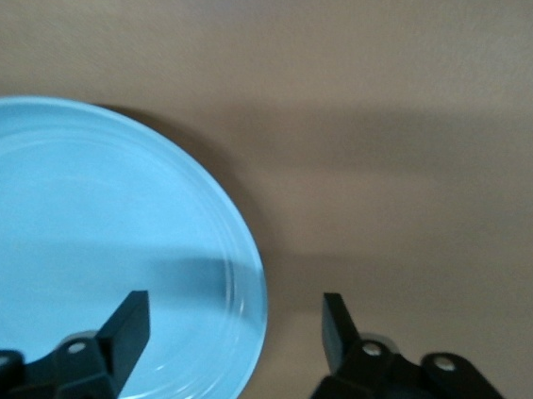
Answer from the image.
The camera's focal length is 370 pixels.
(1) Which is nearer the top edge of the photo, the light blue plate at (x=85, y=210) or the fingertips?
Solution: The light blue plate at (x=85, y=210).
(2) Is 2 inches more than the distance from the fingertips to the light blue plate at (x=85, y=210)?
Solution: No.
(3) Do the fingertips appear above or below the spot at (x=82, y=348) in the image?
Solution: Above.
